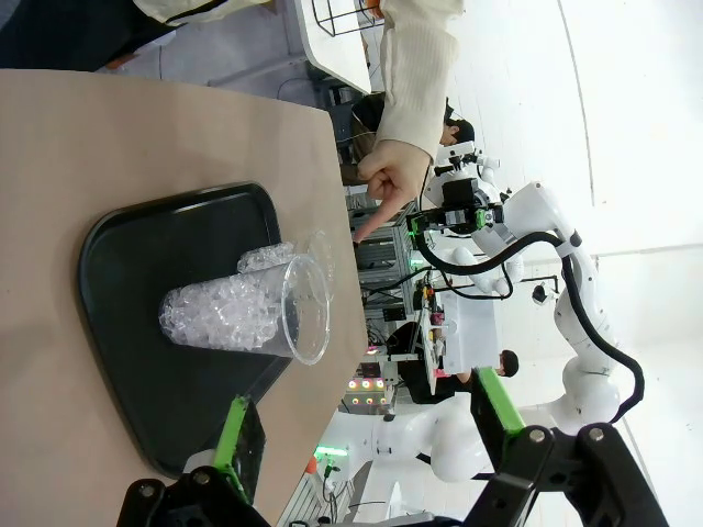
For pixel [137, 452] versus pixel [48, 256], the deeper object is pixel [137, 452].
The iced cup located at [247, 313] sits 30.4 centimeters from the camera.
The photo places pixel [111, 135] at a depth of 28.7 centimeters.
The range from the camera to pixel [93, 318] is 26.7 centimeters.
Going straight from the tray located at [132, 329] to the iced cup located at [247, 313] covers 11.6 centimeters.
